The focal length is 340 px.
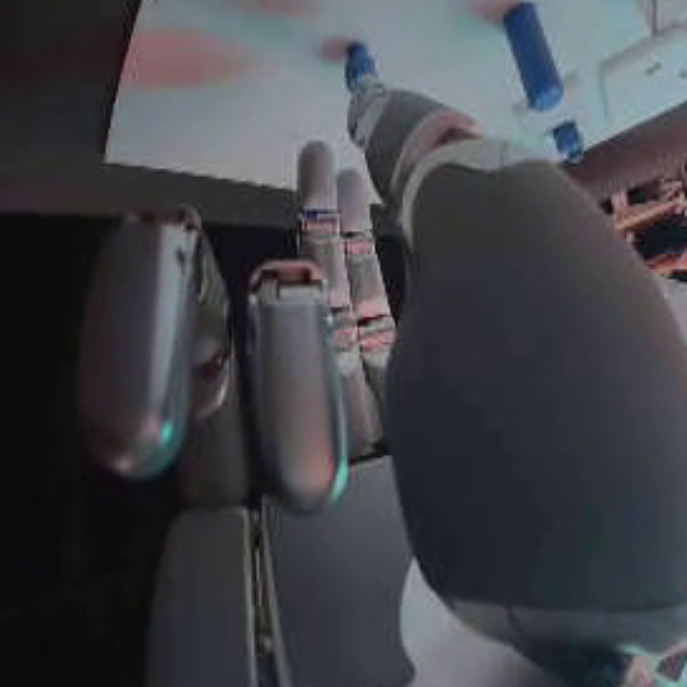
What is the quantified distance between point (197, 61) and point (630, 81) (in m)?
0.281

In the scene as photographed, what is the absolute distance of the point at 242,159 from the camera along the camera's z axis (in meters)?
0.204

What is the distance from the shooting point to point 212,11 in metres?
0.098

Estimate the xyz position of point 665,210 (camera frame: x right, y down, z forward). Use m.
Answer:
(1.553, -0.458, 1.076)

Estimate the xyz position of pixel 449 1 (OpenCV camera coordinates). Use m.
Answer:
(0.039, -0.115, 0.106)

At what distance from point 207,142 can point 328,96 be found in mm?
75

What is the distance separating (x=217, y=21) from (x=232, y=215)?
0.196 meters

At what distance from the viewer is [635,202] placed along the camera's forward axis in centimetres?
117.4

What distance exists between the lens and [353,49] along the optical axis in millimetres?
118

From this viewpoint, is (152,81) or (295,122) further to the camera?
(295,122)

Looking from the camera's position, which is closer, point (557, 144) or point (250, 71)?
point (250, 71)

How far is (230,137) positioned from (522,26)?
16.1cm

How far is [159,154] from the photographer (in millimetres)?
175

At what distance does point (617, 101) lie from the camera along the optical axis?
0.179 metres

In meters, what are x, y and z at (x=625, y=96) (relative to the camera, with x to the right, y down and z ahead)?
(0.220, -0.153, 0.171)

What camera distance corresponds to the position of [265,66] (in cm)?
13.1

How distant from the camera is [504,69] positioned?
15.0 cm

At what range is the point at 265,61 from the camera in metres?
0.128

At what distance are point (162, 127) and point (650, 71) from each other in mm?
322

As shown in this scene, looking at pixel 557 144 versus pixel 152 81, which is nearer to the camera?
pixel 152 81

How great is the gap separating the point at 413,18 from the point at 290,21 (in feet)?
0.175
